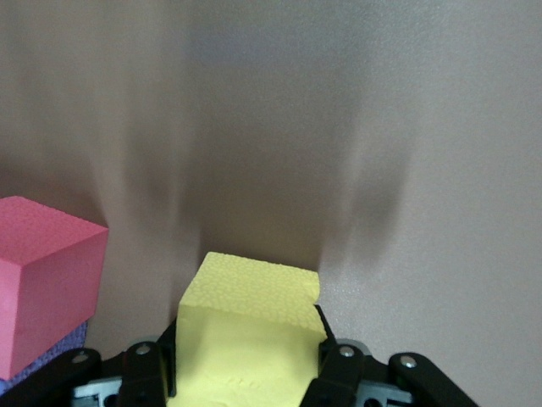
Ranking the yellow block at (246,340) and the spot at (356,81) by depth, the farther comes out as the spot at (356,81).
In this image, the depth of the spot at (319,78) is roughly 157 mm.
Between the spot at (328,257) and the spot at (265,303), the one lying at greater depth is the spot at (328,257).
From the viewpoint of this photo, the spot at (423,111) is 154 mm away.
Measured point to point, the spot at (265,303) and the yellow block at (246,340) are 17 mm apart.
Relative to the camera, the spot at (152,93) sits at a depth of 170 mm.
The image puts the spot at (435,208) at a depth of 162 mm.
